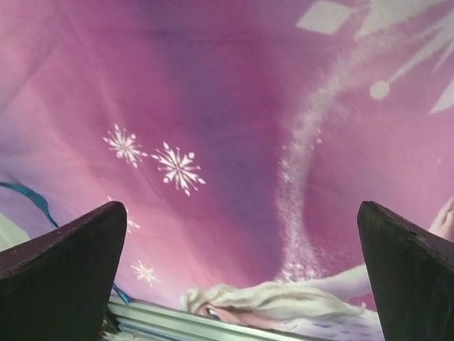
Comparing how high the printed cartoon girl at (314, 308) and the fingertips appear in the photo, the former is lower.
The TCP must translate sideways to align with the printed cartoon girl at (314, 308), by 6 cm right.
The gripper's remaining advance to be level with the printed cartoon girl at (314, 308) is 3 cm.
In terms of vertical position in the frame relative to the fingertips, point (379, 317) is further down.
